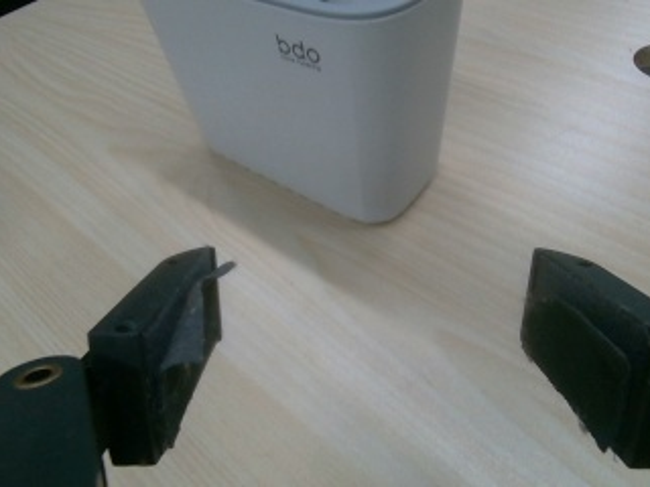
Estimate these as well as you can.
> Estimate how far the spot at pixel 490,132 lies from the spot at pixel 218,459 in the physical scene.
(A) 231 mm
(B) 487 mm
A
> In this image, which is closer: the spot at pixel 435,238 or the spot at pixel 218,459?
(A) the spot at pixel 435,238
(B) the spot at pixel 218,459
B
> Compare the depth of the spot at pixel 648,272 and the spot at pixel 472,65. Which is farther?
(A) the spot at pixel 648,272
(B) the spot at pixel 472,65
B
